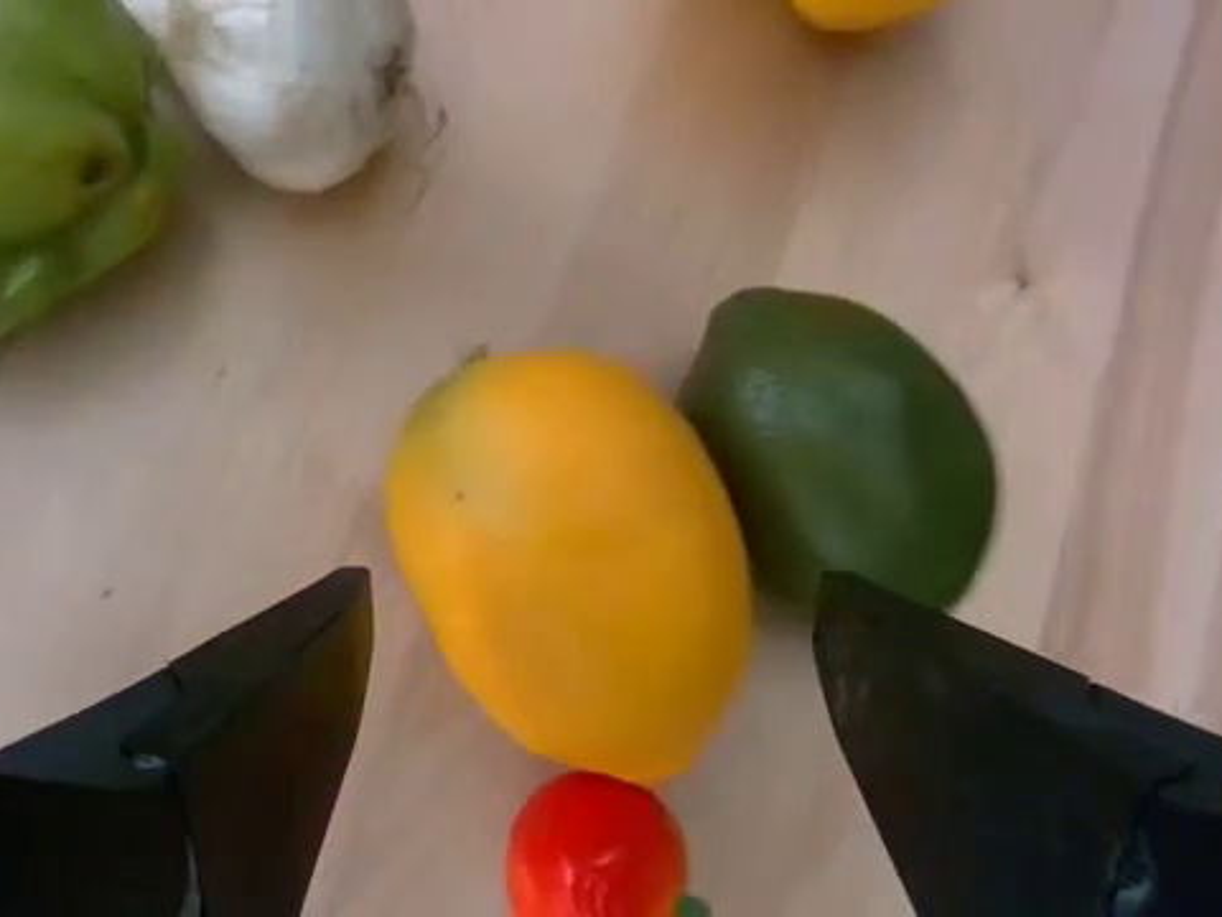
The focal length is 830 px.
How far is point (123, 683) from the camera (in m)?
0.152
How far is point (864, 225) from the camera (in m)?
0.202
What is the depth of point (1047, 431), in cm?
20.6
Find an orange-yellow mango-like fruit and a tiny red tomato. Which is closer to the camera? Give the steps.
Orange-yellow mango-like fruit: pixel (568, 561), depth ≈ 11.9 cm
Tiny red tomato: pixel (594, 846), depth ≈ 13.9 cm
Compare the depths: 11.9 < 13.9
Closer to the camera: orange-yellow mango-like fruit
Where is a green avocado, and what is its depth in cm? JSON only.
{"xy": [843, 472], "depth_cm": 13.9}
